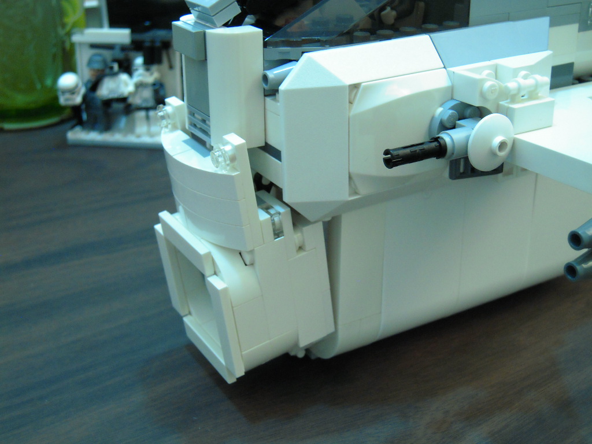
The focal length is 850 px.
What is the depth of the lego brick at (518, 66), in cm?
24.9
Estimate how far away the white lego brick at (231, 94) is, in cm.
23.1
